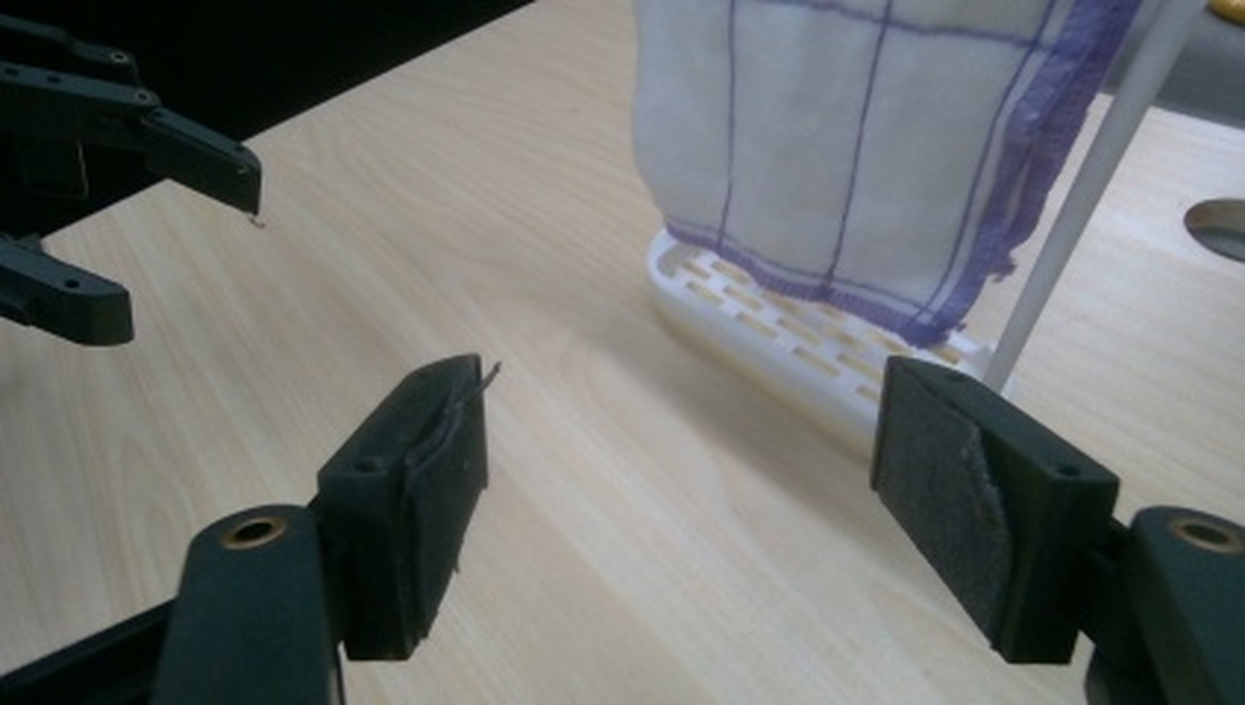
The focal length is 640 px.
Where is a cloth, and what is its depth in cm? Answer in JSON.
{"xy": [858, 124], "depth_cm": 17.1}
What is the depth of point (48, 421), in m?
0.33
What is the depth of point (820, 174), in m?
0.19
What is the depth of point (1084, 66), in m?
0.13
